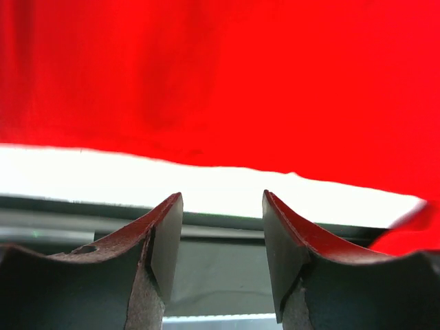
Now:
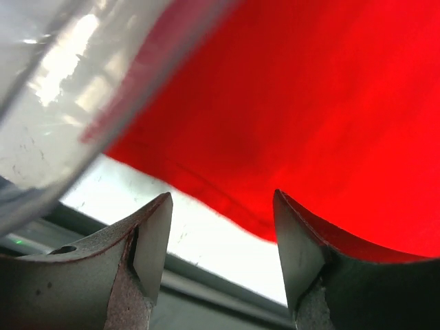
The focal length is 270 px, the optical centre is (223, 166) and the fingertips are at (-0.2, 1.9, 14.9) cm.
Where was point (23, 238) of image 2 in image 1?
[35, 229]
